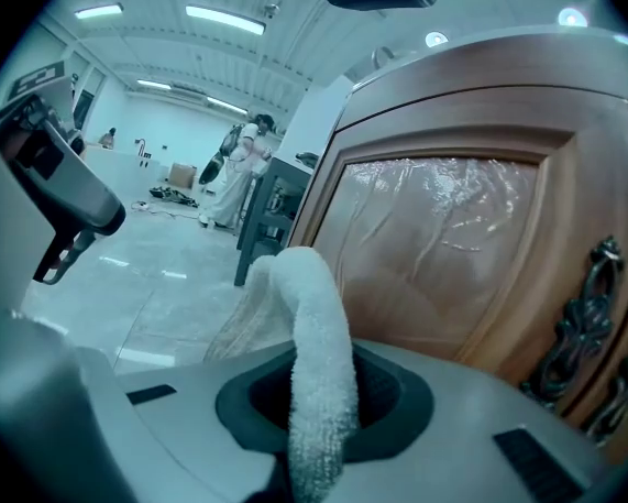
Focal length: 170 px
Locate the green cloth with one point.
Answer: This image doesn't seem to have a green cloth in it.
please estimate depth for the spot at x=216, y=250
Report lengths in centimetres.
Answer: Roughly 136.8 cm
